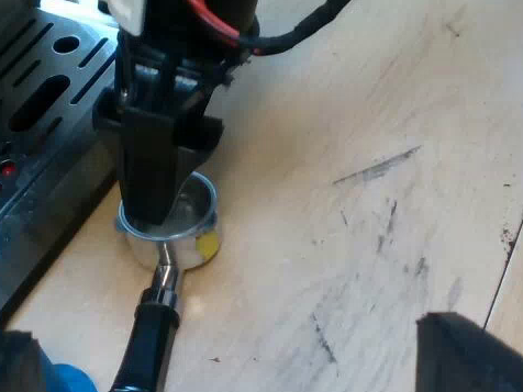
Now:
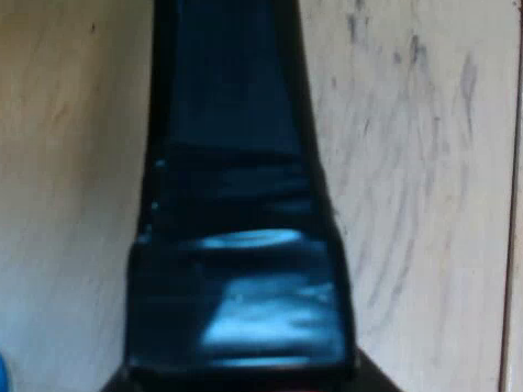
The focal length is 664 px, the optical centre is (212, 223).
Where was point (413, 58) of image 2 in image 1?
[417, 272]
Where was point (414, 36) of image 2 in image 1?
[422, 258]
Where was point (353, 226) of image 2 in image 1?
[343, 373]
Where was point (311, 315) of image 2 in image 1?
moved
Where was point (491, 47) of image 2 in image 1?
[478, 275]
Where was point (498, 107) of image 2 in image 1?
[471, 316]
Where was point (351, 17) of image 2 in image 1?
[381, 237]
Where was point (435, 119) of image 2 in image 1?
[422, 314]
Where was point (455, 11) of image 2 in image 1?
[457, 246]
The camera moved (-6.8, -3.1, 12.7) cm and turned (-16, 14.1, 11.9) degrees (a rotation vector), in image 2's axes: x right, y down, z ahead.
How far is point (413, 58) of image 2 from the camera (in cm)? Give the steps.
Match in image 1: (417, 272)
Lens distortion: small
Corrected for the turn = (417, 272) rotated by (16, -14.1, -11.9) degrees = (237, 61)
Disparity in x = 237 - 413 = -176 px
Pixels from centre = 237 - 212 = 25 px
Depth = (focal length * move right - pixels from centre * move ahead) / disparity = (664 * (-6.8) - 25 * 12.7) / (-176) = (-4515.2 - 317.5) / (-176) = -4832.7 / (-176) = 27.5 cm
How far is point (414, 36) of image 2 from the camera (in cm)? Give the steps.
Match in image 1: (422, 258)
Lens distortion: small
Corrected for the turn = (422, 258) rotated by (16, -14.1, -11.9) degrees = (239, 46)
Disparity in x = 239 - 414 = -175 px
Pixels from centre = 239 - 212 = 27 px
Depth = (focal length * move right - pixels from centre * move ahead) / disparity = (664 * (-6.8) - 27 * 12.7) / (-175) = (-4515.2 - 342.9) / (-175) = -4858.1 / (-175) = 27.8 cm
